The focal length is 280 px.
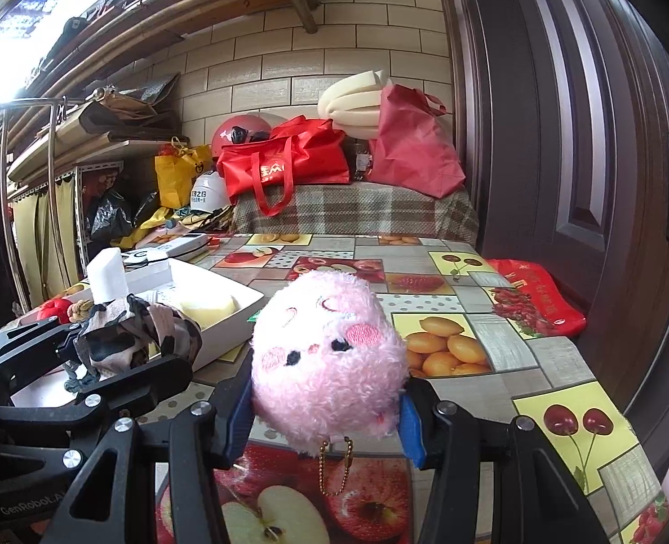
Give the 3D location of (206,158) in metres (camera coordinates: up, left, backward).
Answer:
(0.476, 0.522, -0.987)

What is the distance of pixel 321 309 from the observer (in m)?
0.099

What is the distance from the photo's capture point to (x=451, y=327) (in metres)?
0.307

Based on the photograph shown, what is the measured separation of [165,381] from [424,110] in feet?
2.956

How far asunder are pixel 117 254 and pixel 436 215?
709mm

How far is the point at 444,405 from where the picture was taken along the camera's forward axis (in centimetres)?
7.6

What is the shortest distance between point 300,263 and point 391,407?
1.452 feet

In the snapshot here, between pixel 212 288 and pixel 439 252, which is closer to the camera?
pixel 212 288

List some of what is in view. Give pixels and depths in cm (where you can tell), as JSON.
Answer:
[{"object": "dark door", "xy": [574, 136]}, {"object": "tray", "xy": [242, 305]}, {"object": "cloth", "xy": [138, 334], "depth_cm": 10.2}, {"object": "red bag", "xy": [538, 302]}, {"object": "pink plush", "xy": [327, 361], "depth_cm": 8.3}]

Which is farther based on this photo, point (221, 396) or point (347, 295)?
point (347, 295)

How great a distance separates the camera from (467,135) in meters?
0.737

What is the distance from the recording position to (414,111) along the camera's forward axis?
671 mm

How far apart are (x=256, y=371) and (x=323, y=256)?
1.518 ft

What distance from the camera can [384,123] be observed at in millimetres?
680

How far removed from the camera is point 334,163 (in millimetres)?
768

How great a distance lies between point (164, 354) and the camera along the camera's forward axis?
102 millimetres

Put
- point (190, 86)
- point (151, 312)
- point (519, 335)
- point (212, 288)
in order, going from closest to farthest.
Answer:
point (151, 312) < point (519, 335) < point (212, 288) < point (190, 86)

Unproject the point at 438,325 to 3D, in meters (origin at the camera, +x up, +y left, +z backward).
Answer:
(-0.063, -0.126, -0.313)
